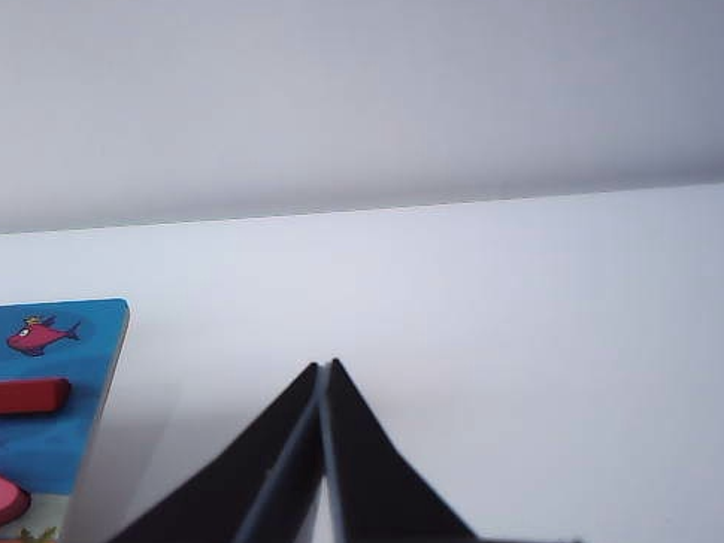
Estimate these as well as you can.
Please report the distance between the lens and the spot at column 8, row 393.
27.4 cm

Which is more close to camera, the spot at column 197, row 143 or the spot at column 548, row 521?
The spot at column 548, row 521

Give the 3D distance separating the spot at column 197, row 143 and the spot at column 60, row 263.
14.9 cm

As seen in the photo, which lies farther from the camera: the spot at column 27, row 103 or the spot at column 341, row 270?
The spot at column 27, row 103

What's the distance between the spot at column 27, row 103 and the spot at column 448, row 424?
46.1 cm

